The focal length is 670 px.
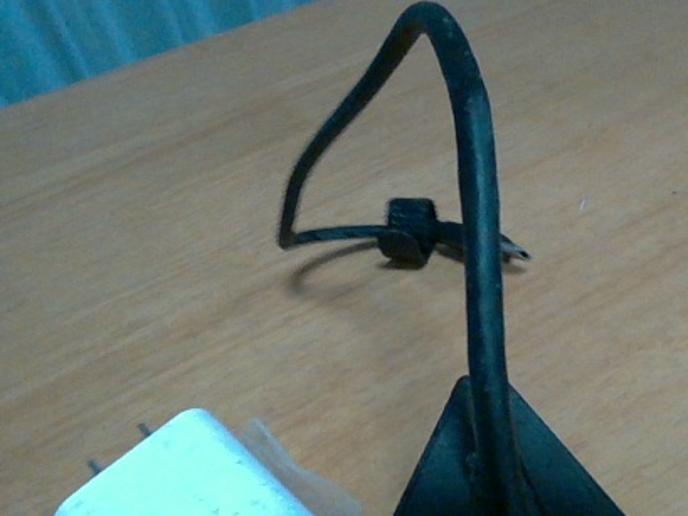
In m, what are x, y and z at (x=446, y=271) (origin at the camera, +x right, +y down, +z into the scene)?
(0.032, 0.004, 0.208)

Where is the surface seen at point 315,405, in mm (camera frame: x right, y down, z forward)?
(-7, 39, 179)

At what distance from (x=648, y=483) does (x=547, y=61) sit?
0.228m

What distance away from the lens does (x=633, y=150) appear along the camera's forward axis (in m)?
0.236

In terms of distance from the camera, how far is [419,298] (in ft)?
0.664

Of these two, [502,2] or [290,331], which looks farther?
[502,2]

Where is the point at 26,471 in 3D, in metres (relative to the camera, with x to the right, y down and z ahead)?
(-0.085, 0.058, 0.188)

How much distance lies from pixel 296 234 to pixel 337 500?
0.103 metres

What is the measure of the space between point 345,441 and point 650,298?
91mm

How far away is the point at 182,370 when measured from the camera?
20.5 centimetres

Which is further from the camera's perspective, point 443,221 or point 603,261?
point 443,221

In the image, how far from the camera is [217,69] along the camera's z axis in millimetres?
405

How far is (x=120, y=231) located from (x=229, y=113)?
99 mm

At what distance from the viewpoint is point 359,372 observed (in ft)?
0.606

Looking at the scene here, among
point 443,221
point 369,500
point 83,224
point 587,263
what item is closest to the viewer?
point 369,500

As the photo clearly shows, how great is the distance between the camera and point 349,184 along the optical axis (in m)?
0.264

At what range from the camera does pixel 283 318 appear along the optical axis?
8.30 inches

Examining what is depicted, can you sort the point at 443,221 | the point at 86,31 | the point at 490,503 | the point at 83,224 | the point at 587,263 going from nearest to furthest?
the point at 490,503 < the point at 587,263 < the point at 443,221 < the point at 83,224 < the point at 86,31

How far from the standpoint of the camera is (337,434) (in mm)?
169

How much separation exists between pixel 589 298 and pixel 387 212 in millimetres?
71

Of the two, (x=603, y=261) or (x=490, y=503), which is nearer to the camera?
(x=490, y=503)

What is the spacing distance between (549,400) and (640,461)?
0.026 meters

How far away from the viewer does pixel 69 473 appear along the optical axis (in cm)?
18.4
